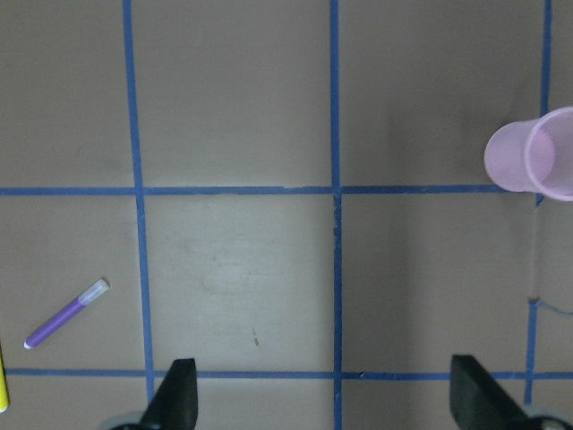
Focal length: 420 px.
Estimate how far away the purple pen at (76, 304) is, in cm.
54.5
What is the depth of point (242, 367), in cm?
52.9
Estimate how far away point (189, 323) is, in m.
0.52
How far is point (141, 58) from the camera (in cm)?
48.6
